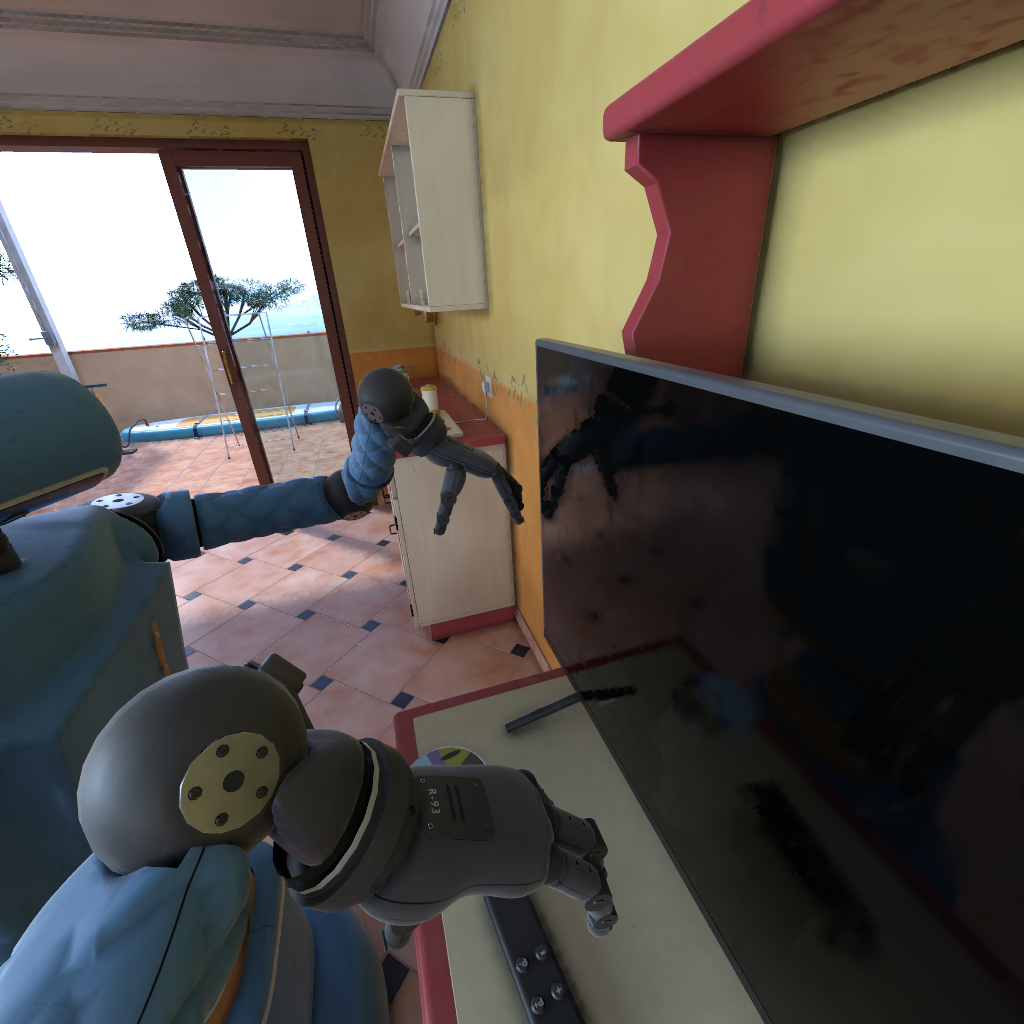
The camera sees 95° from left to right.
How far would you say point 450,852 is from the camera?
21.6 cm

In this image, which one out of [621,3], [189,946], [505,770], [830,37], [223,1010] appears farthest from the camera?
[621,3]

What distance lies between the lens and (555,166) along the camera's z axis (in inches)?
40.78

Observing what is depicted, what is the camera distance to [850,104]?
42.1 cm

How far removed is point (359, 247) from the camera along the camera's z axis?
274.7cm

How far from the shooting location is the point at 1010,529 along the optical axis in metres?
0.167

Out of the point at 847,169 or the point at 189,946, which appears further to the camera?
the point at 847,169

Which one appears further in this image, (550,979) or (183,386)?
(183,386)

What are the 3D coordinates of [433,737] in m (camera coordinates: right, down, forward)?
(-0.113, 0.325, 0.679)

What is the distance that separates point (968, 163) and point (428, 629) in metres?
2.086

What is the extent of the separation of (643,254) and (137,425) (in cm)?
677.8

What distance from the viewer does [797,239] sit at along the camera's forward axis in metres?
0.518

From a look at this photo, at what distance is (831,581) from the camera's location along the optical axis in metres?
0.241

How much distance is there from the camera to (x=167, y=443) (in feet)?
17.430

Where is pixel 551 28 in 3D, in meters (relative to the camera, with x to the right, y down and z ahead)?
(0.080, -0.974, 0.948)

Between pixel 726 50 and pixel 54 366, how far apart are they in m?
7.587

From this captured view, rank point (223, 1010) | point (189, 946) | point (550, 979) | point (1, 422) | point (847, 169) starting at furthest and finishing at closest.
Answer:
1. point (223, 1010)
2. point (847, 169)
3. point (550, 979)
4. point (1, 422)
5. point (189, 946)

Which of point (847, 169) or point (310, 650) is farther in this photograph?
point (310, 650)

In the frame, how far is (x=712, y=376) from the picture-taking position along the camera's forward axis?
30.7cm

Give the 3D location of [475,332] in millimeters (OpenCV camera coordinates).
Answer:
(-155, -764, 2002)

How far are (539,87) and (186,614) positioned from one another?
2578mm

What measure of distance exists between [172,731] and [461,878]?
5.62 inches

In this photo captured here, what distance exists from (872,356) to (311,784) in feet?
1.892
